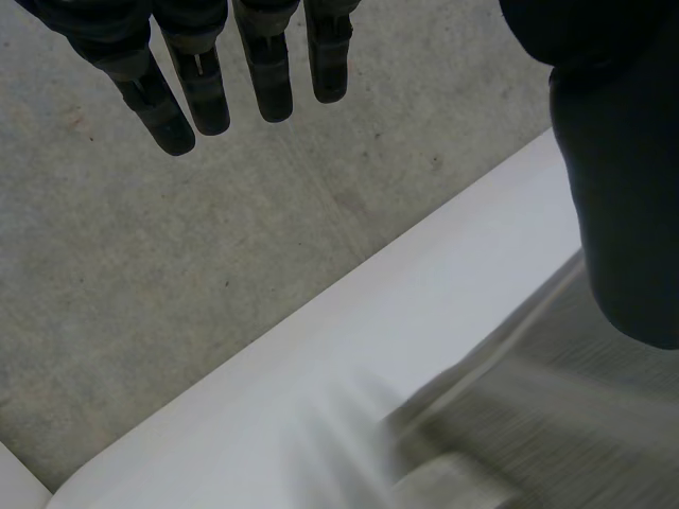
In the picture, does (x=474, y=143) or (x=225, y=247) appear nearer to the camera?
(x=225, y=247)

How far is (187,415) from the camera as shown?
1.734 feet

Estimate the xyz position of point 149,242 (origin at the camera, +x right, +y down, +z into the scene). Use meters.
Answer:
(-0.280, -0.023, 0.607)

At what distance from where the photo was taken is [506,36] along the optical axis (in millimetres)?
784

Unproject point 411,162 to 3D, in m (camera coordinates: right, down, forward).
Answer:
(0.125, -0.169, 0.736)

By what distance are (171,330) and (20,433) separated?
0.234 m

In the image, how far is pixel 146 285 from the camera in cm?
60.9

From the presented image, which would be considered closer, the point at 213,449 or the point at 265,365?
the point at 213,449

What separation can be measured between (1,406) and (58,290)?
171 mm

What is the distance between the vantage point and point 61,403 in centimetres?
58.0

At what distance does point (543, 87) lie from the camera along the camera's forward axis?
0.821 m

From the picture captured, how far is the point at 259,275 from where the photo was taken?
0.662 m

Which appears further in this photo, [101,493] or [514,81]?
[514,81]

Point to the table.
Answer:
(370, 361)

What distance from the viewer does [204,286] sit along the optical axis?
636mm

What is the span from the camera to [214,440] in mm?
416

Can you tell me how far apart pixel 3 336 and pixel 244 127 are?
0.441 metres

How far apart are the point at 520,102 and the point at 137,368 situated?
0.822m
